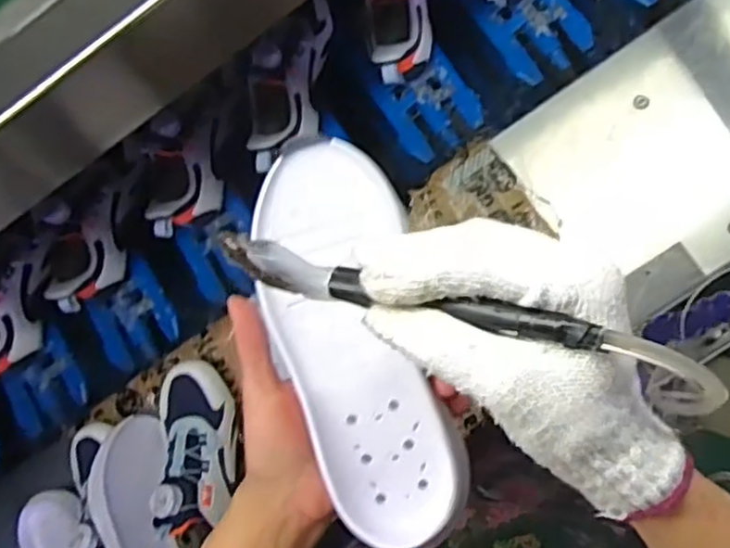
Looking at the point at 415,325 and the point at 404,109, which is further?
the point at 404,109

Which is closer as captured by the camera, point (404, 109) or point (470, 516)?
point (470, 516)

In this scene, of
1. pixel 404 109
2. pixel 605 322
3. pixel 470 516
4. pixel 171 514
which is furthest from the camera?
pixel 404 109

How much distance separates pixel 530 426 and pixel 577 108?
481 mm

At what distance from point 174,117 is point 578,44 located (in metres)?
0.426

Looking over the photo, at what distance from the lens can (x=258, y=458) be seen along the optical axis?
1.325 ft

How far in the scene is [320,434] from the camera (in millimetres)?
385

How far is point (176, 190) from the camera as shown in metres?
0.733

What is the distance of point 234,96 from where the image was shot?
2.584 ft

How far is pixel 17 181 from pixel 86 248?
11.1cm

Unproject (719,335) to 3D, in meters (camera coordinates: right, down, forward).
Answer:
(0.347, 0.060, 0.635)

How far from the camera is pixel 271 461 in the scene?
402mm

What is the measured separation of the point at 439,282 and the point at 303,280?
73 mm

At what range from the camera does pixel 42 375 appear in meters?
0.851

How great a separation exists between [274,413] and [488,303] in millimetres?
178

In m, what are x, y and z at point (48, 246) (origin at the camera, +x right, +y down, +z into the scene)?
(-0.343, -0.030, 0.798)

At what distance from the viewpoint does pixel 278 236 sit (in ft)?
1.319

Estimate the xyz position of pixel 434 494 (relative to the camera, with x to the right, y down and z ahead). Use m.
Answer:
(0.040, 0.120, 0.370)

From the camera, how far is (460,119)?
0.720 m

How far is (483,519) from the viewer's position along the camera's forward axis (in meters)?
0.508

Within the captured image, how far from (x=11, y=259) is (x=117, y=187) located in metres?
0.144

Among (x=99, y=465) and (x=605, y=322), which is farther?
(x=99, y=465)

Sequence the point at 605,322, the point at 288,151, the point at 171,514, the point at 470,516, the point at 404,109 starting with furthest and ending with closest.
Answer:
the point at 404,109, the point at 171,514, the point at 470,516, the point at 288,151, the point at 605,322
